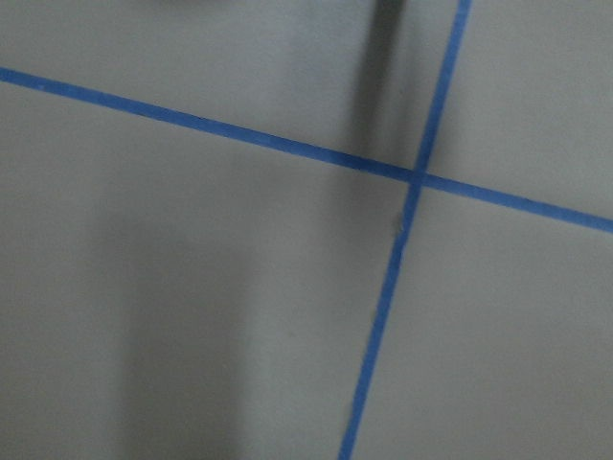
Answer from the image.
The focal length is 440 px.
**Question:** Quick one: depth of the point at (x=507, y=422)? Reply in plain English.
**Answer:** The camera sees the point at (x=507, y=422) at a depth of 13.5 inches.

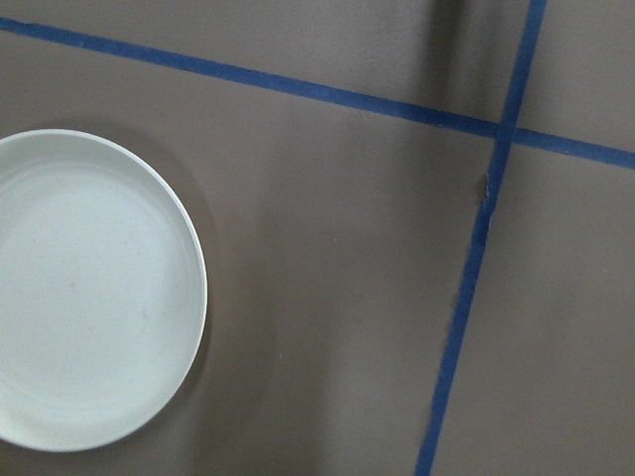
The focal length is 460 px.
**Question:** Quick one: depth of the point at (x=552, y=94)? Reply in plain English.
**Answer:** The camera sees the point at (x=552, y=94) at a depth of 11.3 inches.

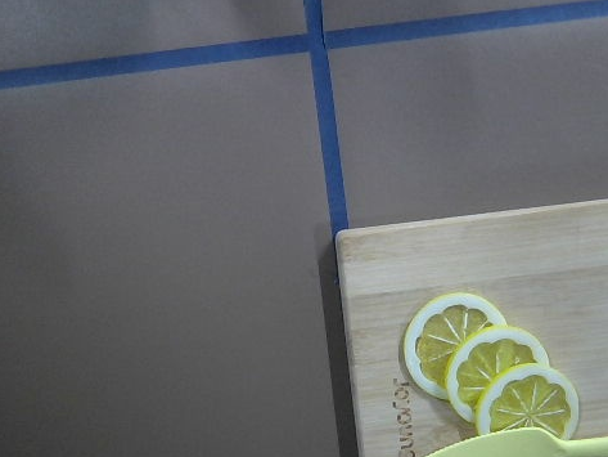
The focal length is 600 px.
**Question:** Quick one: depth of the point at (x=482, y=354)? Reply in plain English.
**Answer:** The camera sees the point at (x=482, y=354) at a depth of 12.6 inches.

